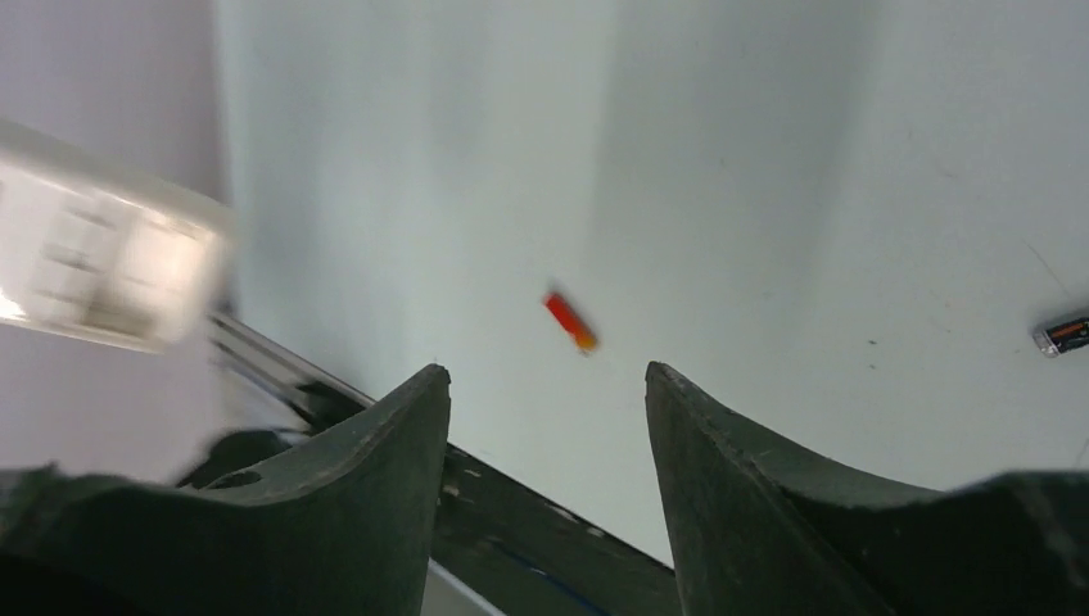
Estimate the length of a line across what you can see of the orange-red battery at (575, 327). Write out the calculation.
Actual span ~ 4.4 cm
Edges: (549, 293), (592, 349)
Span in pixels = sqrt((592 - 549)**2 + (349 - 293)**2) = 71 px
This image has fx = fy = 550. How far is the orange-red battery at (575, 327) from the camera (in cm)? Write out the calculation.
Distance = focal length * actual span / span in pixels = 550 * 4.4 / 71 = 34.1 cm
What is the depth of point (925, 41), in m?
0.209
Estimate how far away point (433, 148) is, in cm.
38.0
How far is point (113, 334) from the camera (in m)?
0.157
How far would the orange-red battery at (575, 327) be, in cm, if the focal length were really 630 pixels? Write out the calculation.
Distance = focal length * actual span / span in pixels = 630 * 4.4 / 71 = 39.0 cm
